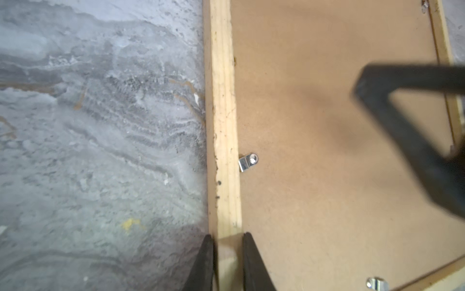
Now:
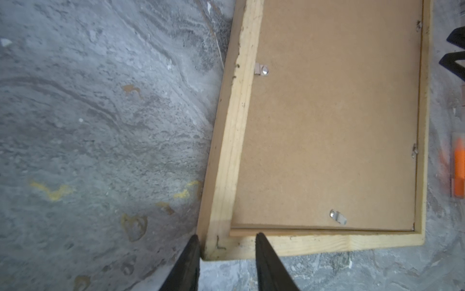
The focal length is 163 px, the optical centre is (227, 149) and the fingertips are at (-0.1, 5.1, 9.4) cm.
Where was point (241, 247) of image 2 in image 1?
out of view
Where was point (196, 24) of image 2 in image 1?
[186, 122]
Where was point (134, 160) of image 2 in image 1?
out of view
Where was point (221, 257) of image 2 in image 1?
out of view
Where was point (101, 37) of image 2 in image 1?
[92, 182]
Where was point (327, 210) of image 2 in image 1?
[362, 282]
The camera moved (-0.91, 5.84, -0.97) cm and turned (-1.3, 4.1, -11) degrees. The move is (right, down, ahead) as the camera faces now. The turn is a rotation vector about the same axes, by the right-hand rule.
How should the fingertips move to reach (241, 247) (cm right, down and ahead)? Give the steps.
In image 1: out of view, so can't triangulate
Depth by eye ~ 10.1 cm
Right of the camera ~ 0.8 cm
Down from the camera ~ 5.6 cm
Offset = (right, down, depth) - fingertips = (0.8, 5.6, 10.1) - (-0.1, 5.1, 9.4) = (0.9, 0.5, 0.7) cm
If I closed now, would that point be between the fingertips? yes
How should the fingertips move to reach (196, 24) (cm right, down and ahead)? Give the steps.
In image 1: (186, 122)
Lens distortion: small
Without the rotation = (186, 122) rotated by (1.3, -4.1, 11) degrees = (180, 109)
Shift in y = 109 - 24 = 85 px
Pixels from centre = 109 - 149 = -40 px
Depth = (focal length * move down - pixels from centre * move ahead) / shift = (163 * 5.84 - (-40) * (-0.97)) / 85 = (951.92 - 38.8) / 85 = 913.12 / 85 = 10.7 cm
Right of the camera ~ -2.0 cm
Down from the camera ~ -7.7 cm
Offset = (right, down, depth) - fingertips = (-2.0, -7.7, 10.7) - (-0.1, 5.1, 9.4) = (-1.9, -12.8, 1.3) cm
If I closed now, would that point be between the fingertips? no
